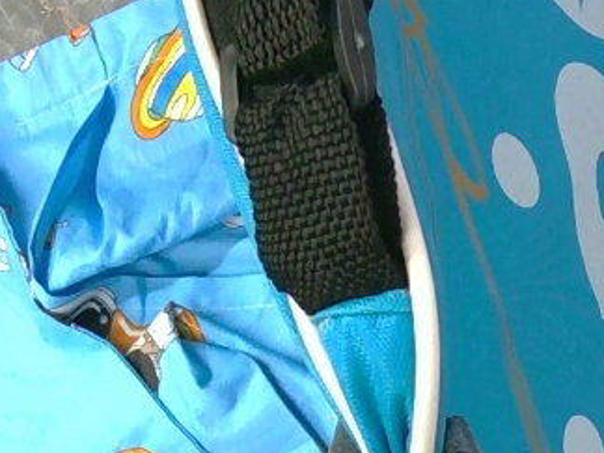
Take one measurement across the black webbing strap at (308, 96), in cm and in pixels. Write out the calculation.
Real size ≈ 2.0 cm
Edges: (219, 103), (374, 91)
Size in pixels = √((374 − 219)² + (103 − 91)²) = 155 px
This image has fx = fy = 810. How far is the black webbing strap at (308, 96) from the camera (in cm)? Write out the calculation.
Distance from the camera = focal length × real size ÷ size in pixels = 810 × 2.0 ÷ 155 = 10.5 cm
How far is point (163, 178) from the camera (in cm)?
33.6
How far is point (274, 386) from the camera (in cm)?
31.7
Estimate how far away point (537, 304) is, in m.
0.175
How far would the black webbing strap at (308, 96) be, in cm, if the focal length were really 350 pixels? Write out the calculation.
Distance from the camera = focal length × real size ÷ size in pixels = 350 × 2.0 ÷ 155 = 4.5 cm
